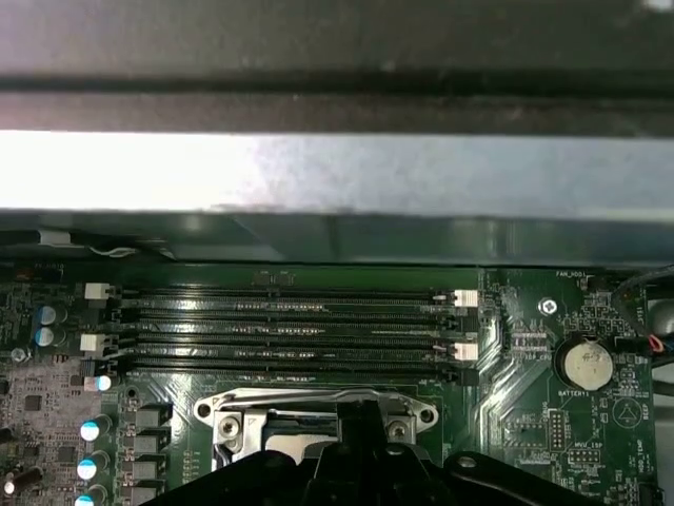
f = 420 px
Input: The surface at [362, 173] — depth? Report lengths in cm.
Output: From the viewpoint of this photo, the surface at [362, 173] is 3.3 cm away.
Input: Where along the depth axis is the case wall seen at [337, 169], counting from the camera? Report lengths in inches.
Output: The case wall seen at [337, 169] has a depth from the camera of 1.3 in.
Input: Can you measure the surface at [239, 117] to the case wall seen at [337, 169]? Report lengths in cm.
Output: distance from the surface at [239, 117] to the case wall seen at [337, 169] is roughly 0.9 cm
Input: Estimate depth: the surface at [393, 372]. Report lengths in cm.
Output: The z-distance from the camera to the surface at [393, 372] is 17.5 cm.
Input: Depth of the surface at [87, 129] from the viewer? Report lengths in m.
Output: From the viewpoint of this photo, the surface at [87, 129] is 0.033 m away.
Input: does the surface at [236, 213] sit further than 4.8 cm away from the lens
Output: Nope
